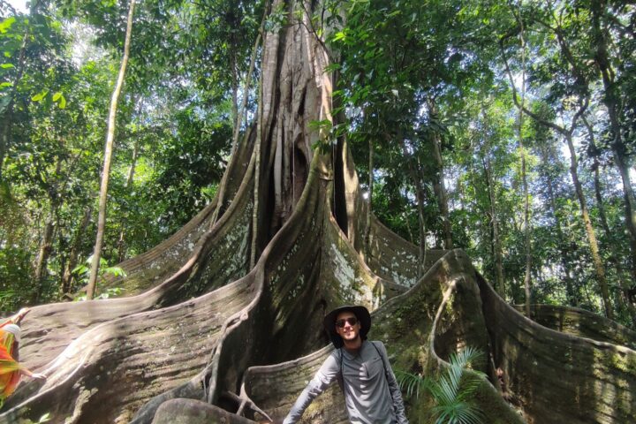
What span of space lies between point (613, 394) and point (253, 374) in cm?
226

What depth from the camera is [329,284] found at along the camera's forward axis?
4.04m

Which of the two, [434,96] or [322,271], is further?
[434,96]

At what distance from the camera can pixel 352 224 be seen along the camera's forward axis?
4.87 m

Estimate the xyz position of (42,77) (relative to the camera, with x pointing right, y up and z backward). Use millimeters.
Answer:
(-3633, 1779, -5199)

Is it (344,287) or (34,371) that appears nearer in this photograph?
(34,371)

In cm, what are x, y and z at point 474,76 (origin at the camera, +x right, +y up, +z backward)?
(214, 185, -536)

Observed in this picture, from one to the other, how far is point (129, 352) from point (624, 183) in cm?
704

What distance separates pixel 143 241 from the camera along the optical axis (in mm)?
8312

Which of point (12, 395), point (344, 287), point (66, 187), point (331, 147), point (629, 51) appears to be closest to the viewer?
point (12, 395)

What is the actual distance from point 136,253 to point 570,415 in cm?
830

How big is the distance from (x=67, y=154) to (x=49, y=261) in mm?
3089

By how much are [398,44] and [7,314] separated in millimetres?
5490

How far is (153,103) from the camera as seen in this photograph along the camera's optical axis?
1216cm

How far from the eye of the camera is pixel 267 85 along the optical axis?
19.5 feet

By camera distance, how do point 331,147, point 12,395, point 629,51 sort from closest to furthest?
point 12,395 → point 331,147 → point 629,51

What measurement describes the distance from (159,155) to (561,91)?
8027mm

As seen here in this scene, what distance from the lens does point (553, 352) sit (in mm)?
2760

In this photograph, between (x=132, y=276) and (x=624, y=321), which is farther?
(x=624, y=321)

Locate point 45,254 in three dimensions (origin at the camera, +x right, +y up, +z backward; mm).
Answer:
(-5198, -817, -7512)

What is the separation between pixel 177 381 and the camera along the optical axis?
284 cm

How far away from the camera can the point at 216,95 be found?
8.32 meters

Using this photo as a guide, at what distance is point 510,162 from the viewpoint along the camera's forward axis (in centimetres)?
1122
